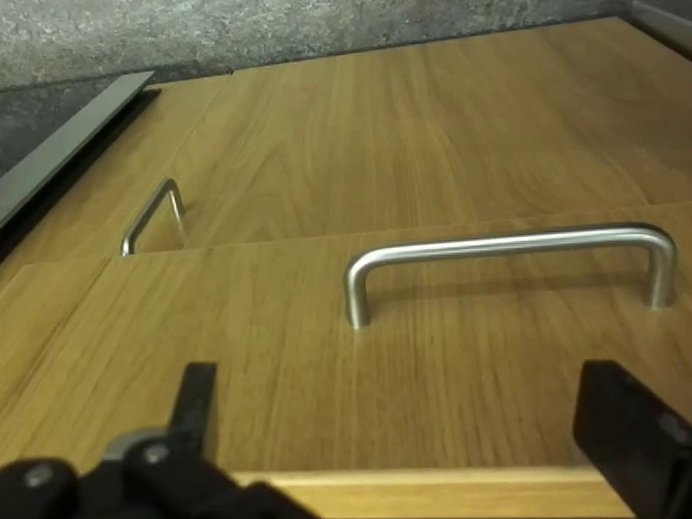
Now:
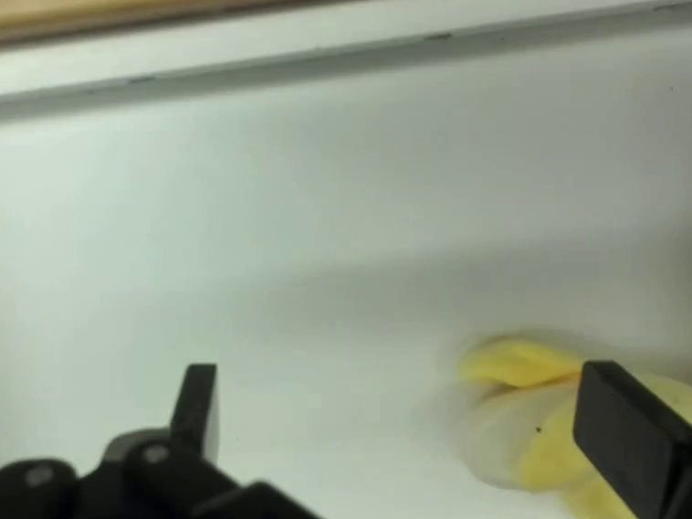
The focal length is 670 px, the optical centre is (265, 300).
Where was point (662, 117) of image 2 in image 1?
out of view
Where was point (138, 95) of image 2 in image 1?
out of view
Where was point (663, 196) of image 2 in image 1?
out of view
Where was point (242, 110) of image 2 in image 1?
out of view
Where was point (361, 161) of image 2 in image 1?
out of view
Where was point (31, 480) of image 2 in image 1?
on the gripper
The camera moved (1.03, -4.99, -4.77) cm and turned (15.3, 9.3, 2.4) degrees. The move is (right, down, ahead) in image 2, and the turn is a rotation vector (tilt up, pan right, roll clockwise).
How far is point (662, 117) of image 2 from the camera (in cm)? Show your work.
Match in image 1: out of view, so can't triangulate
Depth ~ 28.6 cm
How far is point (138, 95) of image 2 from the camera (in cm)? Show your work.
Match in image 1: out of view, so can't triangulate
Depth ~ 27.8 cm
